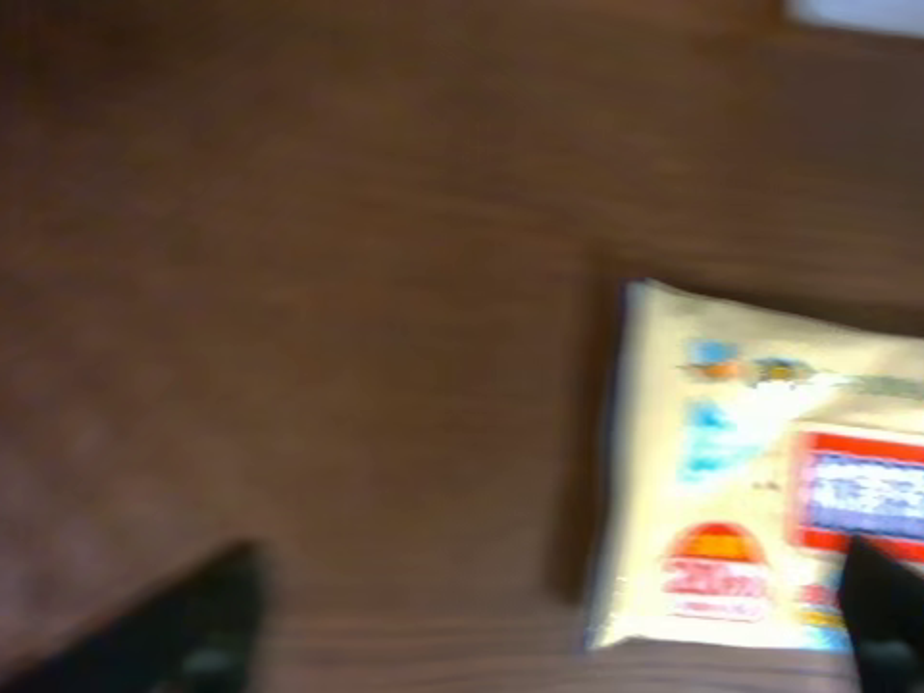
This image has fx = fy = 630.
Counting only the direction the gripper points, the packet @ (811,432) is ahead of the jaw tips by 11.9 cm.
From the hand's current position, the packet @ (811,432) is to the right.
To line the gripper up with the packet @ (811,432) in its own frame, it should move 9.4 cm right and 5.5 cm down.
